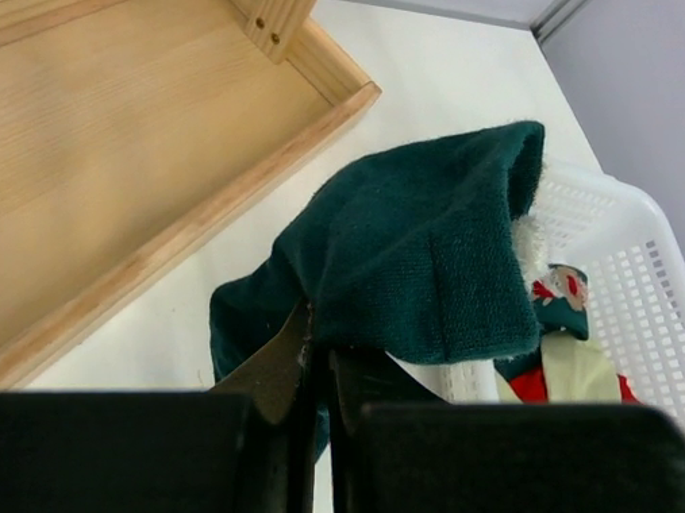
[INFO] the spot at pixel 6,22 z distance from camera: 0.379 m
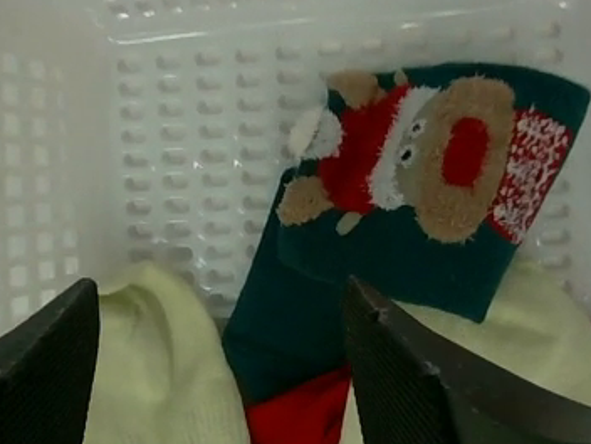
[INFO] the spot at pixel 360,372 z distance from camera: 0.128 m
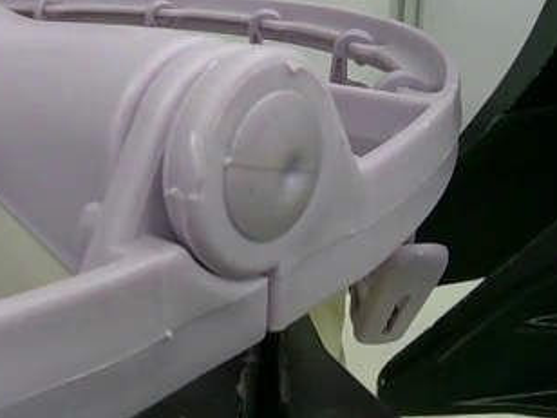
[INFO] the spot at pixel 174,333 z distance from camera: 0.088 m
